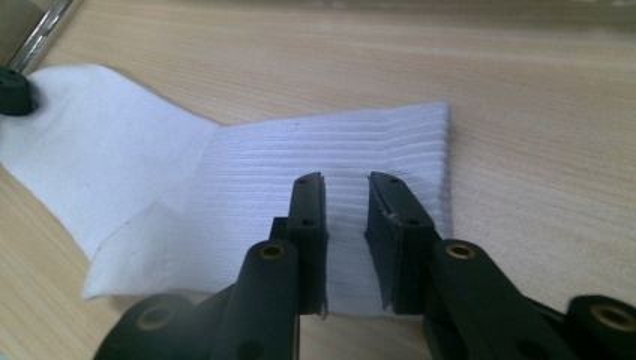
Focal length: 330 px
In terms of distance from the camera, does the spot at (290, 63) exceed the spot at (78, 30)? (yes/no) No.
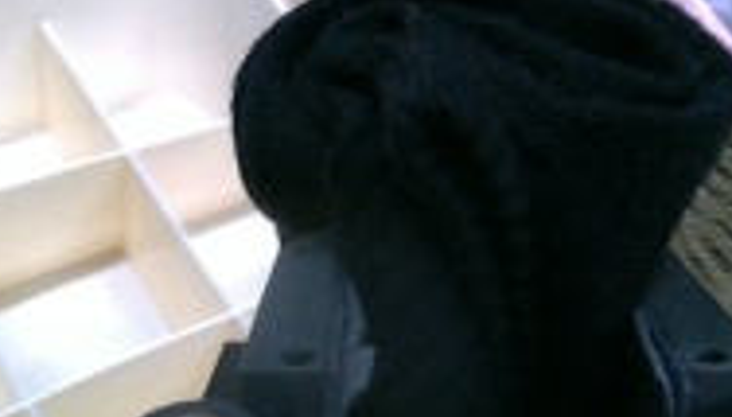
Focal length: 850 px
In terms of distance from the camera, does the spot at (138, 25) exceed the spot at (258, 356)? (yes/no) Yes.
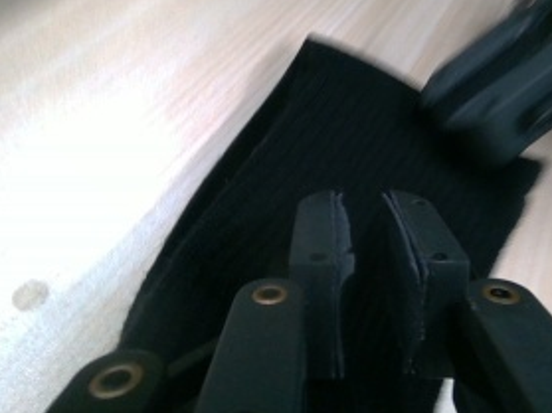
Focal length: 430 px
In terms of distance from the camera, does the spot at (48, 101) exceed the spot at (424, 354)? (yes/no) Yes.
